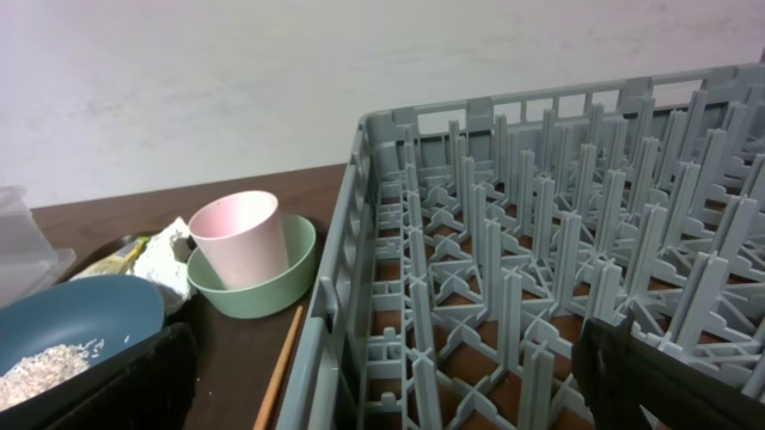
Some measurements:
**Question:** Does the pink cup near <251, 209> fit in 100 mm of space side to side? (Y/N)
**Answer:** Y

